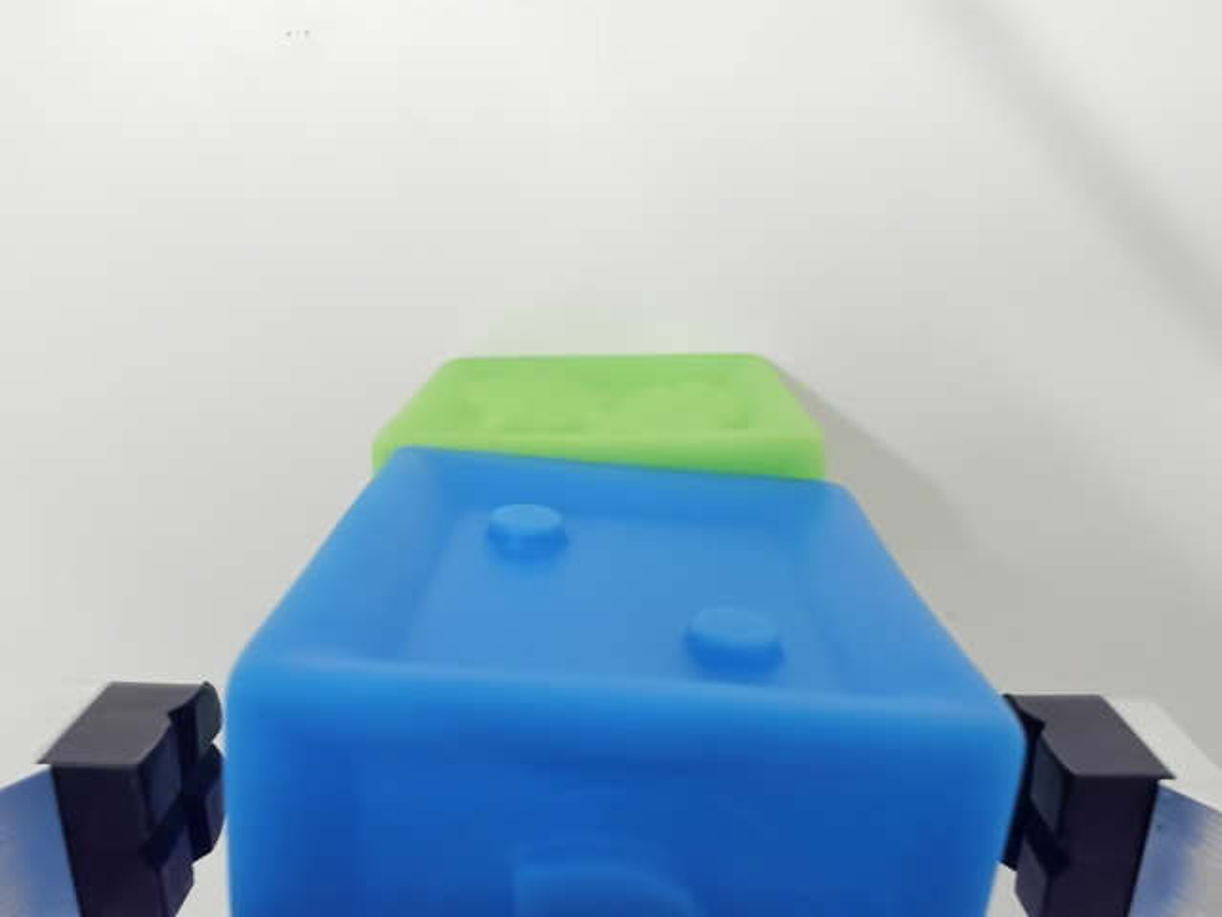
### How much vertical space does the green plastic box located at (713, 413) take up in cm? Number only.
5.0

